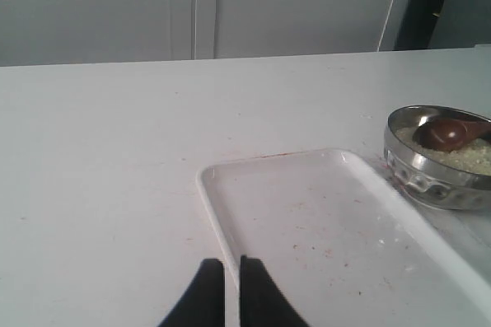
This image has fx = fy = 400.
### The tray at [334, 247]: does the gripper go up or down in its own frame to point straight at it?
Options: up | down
down

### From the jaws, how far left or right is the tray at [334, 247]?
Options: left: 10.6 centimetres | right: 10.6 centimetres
right: 10.6 centimetres

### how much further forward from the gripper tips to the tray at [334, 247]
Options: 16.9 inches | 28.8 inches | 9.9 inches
9.9 inches

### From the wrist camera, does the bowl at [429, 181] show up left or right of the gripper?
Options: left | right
right

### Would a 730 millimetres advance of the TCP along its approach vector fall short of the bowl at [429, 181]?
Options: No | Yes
No

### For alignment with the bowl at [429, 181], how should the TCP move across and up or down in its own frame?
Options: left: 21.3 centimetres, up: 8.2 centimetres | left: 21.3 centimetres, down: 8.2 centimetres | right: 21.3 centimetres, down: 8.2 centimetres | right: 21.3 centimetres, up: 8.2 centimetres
right: 21.3 centimetres, down: 8.2 centimetres

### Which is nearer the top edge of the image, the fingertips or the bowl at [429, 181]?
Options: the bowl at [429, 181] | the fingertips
the bowl at [429, 181]

